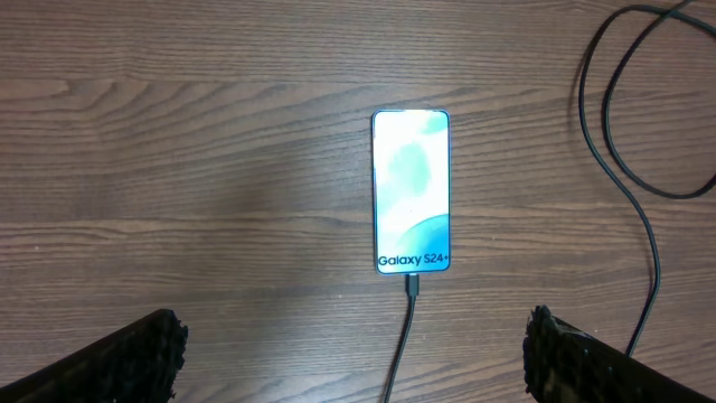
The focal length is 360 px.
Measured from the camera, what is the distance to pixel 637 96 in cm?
38.7

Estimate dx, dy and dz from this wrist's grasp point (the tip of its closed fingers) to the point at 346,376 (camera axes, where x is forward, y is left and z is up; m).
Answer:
(0.268, 0.012, -0.141)

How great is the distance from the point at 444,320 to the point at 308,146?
224mm

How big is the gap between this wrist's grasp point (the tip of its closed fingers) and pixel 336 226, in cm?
25.9

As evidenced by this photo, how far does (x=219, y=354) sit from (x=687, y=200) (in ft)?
1.725

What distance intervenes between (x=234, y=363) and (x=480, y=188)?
0.297m

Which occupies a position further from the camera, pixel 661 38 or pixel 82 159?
pixel 661 38

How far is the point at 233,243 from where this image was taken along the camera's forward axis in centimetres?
34.1

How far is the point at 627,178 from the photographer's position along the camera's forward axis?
15.40 inches

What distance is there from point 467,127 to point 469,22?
0.102 meters

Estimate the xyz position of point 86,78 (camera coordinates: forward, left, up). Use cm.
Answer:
(31.6, 23.9, 10.8)

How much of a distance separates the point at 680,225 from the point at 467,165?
264mm

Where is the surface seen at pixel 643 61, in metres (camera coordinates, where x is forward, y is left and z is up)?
(0.386, -0.305, 0.151)

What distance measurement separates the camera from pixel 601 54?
379 millimetres

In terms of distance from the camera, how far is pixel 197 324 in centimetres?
34.1

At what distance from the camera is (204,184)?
0.334 metres

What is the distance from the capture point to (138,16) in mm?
318

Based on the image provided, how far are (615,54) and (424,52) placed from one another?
210mm

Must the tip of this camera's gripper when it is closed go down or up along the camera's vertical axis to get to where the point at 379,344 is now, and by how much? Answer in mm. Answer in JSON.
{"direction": "down", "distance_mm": 109}

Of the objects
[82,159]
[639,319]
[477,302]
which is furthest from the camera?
[639,319]

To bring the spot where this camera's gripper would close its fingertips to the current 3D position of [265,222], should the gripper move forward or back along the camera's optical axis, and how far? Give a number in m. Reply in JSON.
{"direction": "forward", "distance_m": 0.248}

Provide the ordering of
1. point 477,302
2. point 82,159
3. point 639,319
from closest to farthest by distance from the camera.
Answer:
point 82,159 → point 477,302 → point 639,319

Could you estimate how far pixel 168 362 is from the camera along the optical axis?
90 mm

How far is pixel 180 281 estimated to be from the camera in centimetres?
33.7

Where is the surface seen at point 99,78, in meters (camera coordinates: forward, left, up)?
(0.317, 0.229, 0.108)

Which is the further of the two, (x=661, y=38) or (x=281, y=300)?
(x=661, y=38)

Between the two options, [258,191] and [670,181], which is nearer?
[258,191]
